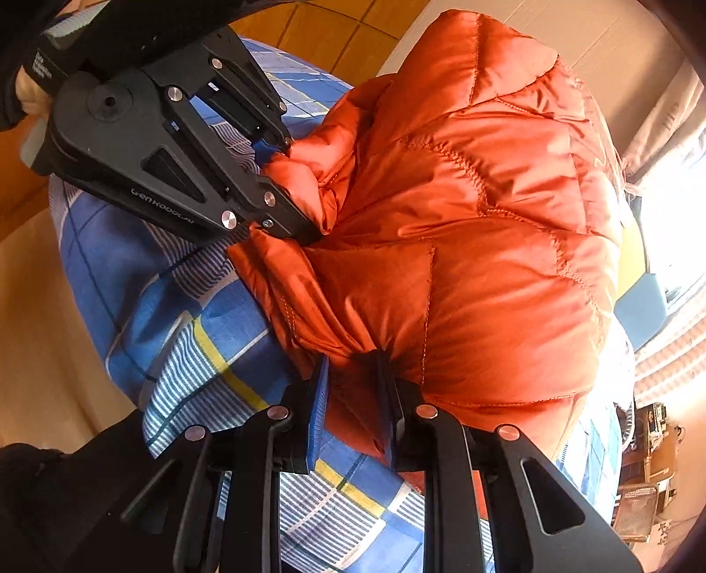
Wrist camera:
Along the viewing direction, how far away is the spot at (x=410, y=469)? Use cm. 7.1 centimetres
